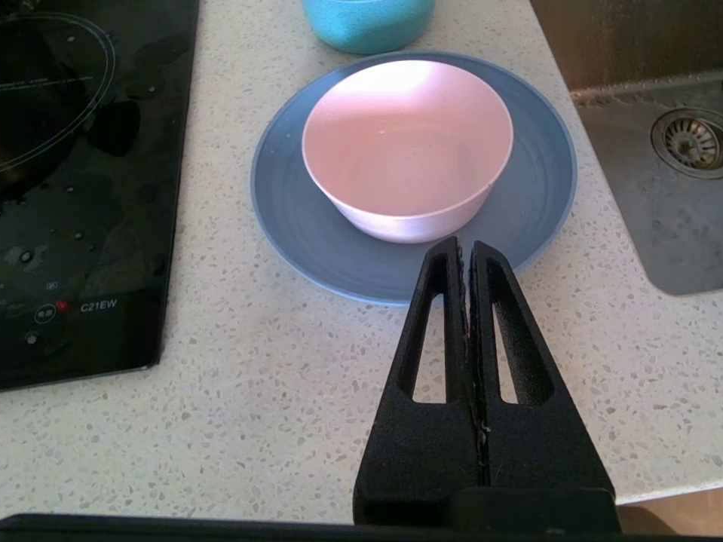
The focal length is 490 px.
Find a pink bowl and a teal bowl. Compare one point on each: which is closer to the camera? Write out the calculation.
Pink bowl: pixel (408, 134), depth ≈ 30.5 cm
Teal bowl: pixel (366, 27), depth ≈ 34.1 cm
Depths: 30.5 < 34.1
Closer: pink bowl
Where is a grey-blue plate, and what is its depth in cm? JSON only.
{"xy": [362, 266], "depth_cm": 26.5}
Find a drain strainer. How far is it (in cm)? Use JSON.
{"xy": [697, 136], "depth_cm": 59.5}
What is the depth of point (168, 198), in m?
0.32
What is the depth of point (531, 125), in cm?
30.8
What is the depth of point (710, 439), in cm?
25.1
